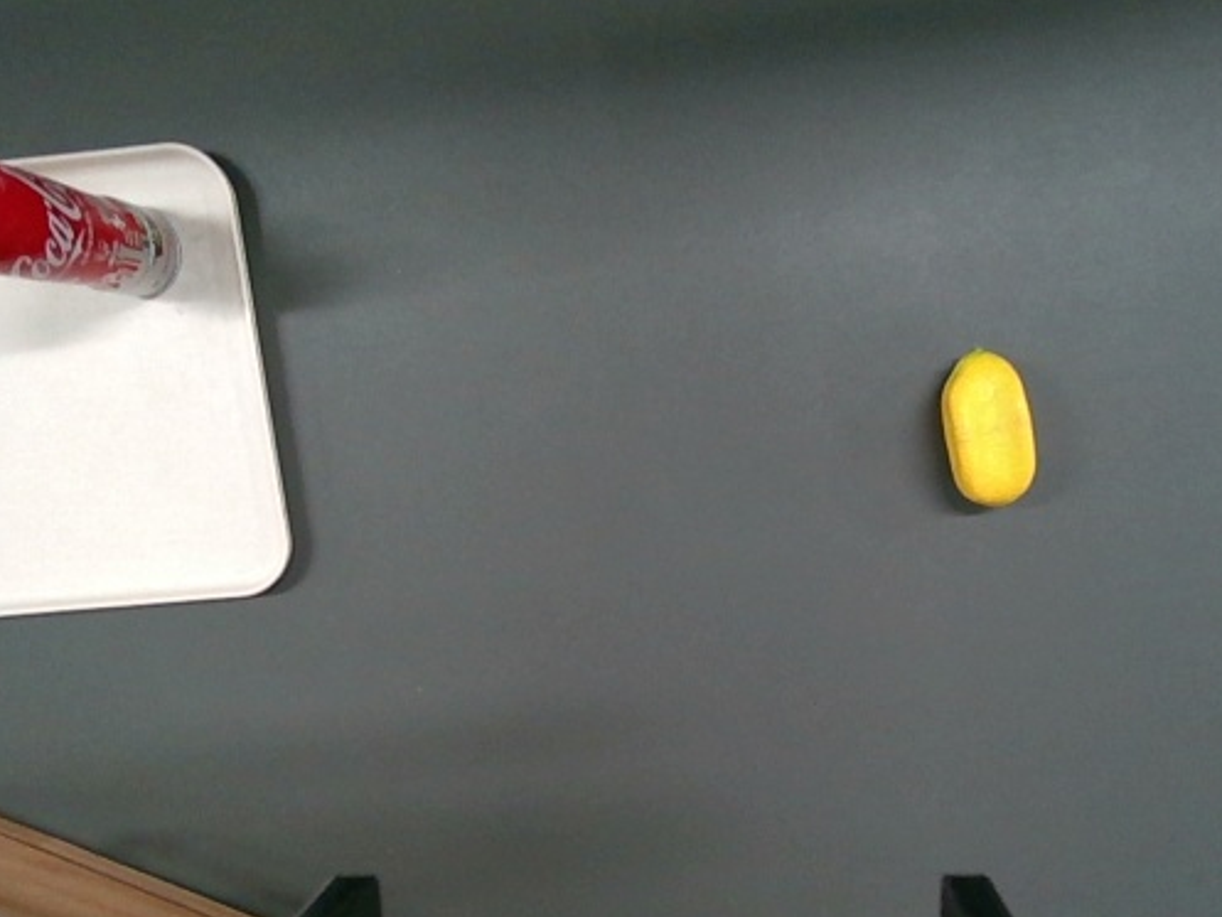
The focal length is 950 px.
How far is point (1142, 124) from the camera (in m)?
0.528
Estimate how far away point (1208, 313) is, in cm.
54.5
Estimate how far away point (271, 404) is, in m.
0.568
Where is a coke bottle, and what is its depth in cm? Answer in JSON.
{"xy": [13, 222], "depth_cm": 42.9}
